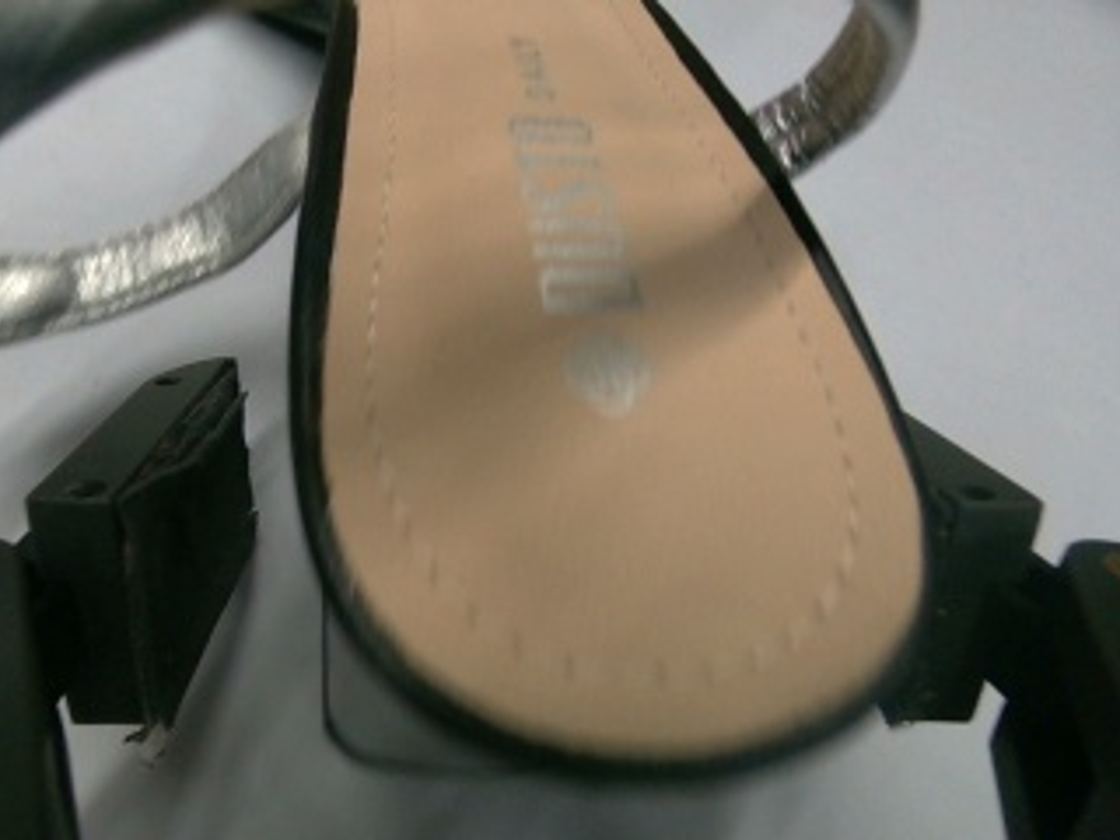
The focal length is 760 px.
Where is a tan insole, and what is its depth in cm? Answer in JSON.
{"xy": [624, 516], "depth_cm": 5.8}
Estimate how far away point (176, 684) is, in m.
0.07
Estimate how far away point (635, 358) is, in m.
0.06
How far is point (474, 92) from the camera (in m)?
0.08
